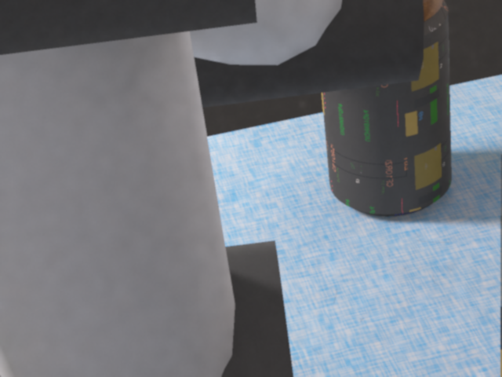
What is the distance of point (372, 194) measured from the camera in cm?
77.5

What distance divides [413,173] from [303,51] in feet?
0.925

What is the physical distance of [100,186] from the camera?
0.963 feet

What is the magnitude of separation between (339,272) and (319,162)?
122 millimetres

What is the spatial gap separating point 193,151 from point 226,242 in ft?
1.536

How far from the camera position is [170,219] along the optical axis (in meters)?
0.321

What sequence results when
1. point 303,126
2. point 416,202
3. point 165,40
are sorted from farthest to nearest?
point 303,126 > point 416,202 > point 165,40

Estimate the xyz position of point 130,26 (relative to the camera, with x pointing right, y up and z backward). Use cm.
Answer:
(-2.3, 3.1, -24.4)

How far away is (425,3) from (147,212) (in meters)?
0.436

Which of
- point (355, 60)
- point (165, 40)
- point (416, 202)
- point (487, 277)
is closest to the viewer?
point (165, 40)

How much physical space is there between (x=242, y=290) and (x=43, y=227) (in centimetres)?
12.4

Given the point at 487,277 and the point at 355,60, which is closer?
the point at 355,60

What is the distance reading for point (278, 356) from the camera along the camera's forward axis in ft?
1.301

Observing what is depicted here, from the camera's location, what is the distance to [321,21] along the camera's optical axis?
0.478m

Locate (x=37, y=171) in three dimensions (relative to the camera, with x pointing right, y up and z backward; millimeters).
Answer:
(-48, 4, -284)

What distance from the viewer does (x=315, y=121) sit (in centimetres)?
89.4

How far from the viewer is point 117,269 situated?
1.045 feet

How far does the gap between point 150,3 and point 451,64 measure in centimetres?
101.8

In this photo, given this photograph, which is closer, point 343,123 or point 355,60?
point 355,60

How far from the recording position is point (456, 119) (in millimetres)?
876

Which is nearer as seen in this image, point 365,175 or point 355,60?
point 355,60

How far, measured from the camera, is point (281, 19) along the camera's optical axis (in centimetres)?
42.3

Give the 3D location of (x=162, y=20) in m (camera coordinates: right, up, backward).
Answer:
(-0.017, 0.032, -0.243)
